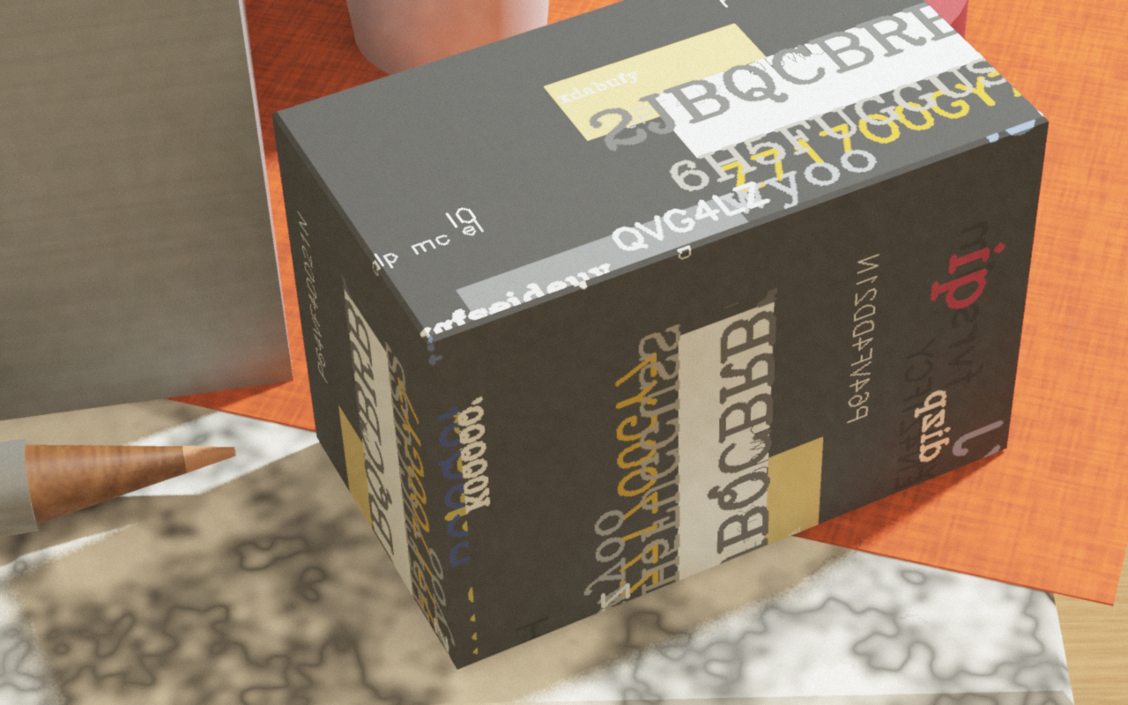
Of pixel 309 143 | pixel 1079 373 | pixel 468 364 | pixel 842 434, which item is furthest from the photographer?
pixel 1079 373

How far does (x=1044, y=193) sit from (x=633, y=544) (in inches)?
5.86

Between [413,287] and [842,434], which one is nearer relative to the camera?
[413,287]

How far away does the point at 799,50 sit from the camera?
464 mm

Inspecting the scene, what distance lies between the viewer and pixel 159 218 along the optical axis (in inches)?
19.37

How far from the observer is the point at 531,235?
1.409 feet

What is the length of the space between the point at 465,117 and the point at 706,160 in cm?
4.4

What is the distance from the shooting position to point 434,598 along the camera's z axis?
467 millimetres

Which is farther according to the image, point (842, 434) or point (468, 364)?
point (842, 434)

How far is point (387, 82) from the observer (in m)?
0.46

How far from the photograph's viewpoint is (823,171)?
43.9cm

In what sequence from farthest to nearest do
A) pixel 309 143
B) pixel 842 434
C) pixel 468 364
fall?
pixel 842 434
pixel 309 143
pixel 468 364

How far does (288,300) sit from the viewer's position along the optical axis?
545 millimetres

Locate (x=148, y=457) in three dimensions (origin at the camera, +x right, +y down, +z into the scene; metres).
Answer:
(-0.080, 0.020, 0.495)

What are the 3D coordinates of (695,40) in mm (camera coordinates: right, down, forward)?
(24, -57, 467)

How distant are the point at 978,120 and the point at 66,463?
184 mm

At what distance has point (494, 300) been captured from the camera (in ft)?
1.37

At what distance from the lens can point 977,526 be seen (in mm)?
492

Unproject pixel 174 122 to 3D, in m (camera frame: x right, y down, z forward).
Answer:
(-0.073, -0.043, 0.477)

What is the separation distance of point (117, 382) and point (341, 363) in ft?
0.23

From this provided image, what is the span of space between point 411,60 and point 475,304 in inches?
7.34

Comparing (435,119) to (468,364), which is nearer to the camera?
(468,364)

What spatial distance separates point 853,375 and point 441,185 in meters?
0.09
